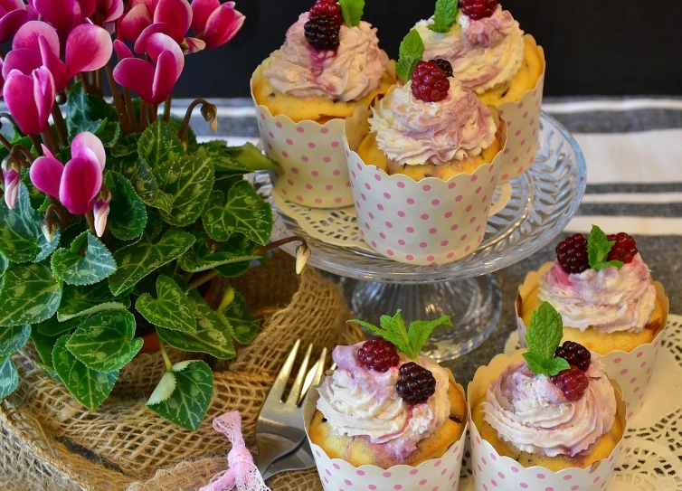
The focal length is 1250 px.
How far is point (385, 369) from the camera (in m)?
0.515
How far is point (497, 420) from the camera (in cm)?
51.5
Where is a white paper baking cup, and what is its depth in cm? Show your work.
Position in the image: (418, 205)
Endpoints: (351, 178), (485, 232)
Size in pixels = √((485 − 351)² + (232 − 178)²) = 144 px
Real size ≈ 6.5 cm
Depth = focal length × real size ÷ size in pixels = 1250 × 6.5 ÷ 144 = 56.4 cm
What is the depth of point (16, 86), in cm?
47.2
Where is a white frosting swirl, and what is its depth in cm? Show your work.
Position in the image: (550, 411)
Endpoints: (483, 407), (615, 415)
Size in pixels = √((615 − 483)² + (415 − 407)²) = 132 px
Real size ≈ 5.4 cm
Depth = focal length × real size ÷ size in pixels = 1250 × 5.4 ÷ 132 = 51.1 cm
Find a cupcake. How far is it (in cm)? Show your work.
Position in the image: (423, 163)
Endpoints: (418, 34), (421, 262)
Size in pixels = √((421 − 418)² + (262 − 34)²) = 228 px
Real size ≈ 10.2 cm
Depth = focal length × real size ÷ size in pixels = 1250 × 10.2 ÷ 228 = 55.9 cm
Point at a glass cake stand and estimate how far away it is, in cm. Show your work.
Position in the image: (462, 276)
Endpoints: (313, 265), (576, 211)
Size in pixels = √((576 − 313)² + (265 − 211)²) = 268 px
Real size ≈ 13.4 cm
Depth = focal length × real size ÷ size in pixels = 1250 × 13.4 ÷ 268 = 62.5 cm
